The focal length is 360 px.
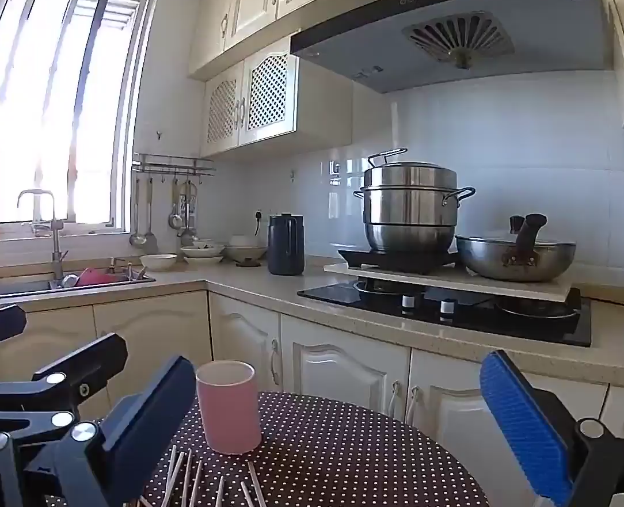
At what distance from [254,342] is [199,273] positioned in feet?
1.442

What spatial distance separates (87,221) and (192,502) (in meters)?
1.547

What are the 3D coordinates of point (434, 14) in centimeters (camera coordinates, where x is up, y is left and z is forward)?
(58.8, -28.6, 68.6)

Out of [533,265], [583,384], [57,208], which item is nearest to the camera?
[583,384]

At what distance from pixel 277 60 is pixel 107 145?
923 mm

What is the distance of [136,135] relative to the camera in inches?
58.64

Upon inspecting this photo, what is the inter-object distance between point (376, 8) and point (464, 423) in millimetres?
985

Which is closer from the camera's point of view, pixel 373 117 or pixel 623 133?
pixel 623 133

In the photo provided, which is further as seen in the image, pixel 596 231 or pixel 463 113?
pixel 463 113

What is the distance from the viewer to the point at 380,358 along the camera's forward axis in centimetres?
73.0

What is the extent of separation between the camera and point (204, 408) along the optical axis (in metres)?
0.416

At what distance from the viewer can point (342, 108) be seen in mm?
1380

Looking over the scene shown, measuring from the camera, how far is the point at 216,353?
1.242 metres

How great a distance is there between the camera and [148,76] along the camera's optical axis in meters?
1.475

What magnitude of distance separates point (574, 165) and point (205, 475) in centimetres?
117.1

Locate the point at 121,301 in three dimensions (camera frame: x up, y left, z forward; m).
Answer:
(-0.148, 0.601, 0.999)

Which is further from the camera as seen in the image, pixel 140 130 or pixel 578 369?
pixel 140 130

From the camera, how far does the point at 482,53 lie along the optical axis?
85.0 centimetres

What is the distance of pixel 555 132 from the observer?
0.864 m

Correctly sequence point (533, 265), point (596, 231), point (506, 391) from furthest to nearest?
1. point (596, 231)
2. point (533, 265)
3. point (506, 391)

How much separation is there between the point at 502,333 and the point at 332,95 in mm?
1108

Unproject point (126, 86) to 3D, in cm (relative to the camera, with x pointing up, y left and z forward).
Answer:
(83.8, 94.9, 147.5)

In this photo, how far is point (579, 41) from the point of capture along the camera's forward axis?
2.016ft
